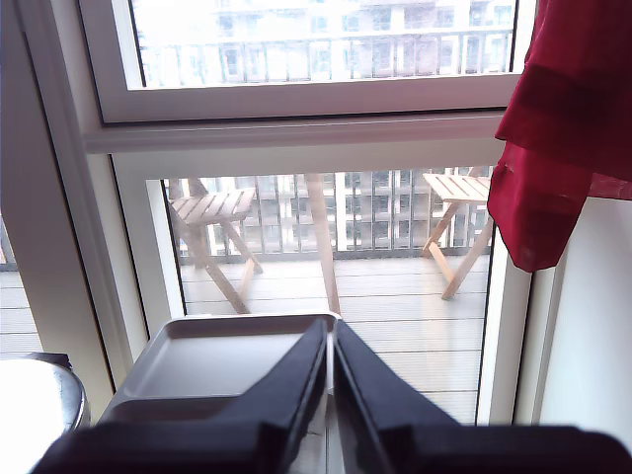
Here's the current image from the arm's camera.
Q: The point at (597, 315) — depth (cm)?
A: I'd say 55.8 cm.
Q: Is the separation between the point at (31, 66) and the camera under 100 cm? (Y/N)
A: Y
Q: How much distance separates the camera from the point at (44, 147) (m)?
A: The camera is 0.613 m from the point at (44, 147).
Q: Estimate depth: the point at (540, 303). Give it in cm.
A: I'd say 68.7 cm.
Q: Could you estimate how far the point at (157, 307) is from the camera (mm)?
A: I'd estimate 740 mm.
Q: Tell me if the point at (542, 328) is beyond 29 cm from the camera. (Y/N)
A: Y
